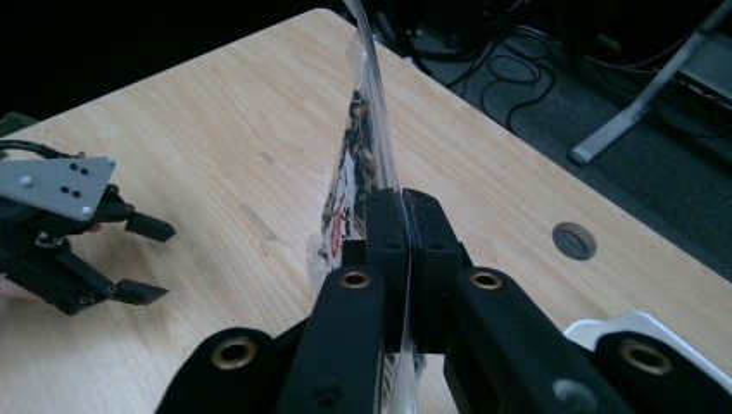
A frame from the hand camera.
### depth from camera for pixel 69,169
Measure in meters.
0.258 meters

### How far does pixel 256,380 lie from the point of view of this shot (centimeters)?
5.3 centimeters

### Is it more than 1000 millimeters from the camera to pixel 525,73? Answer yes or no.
Yes

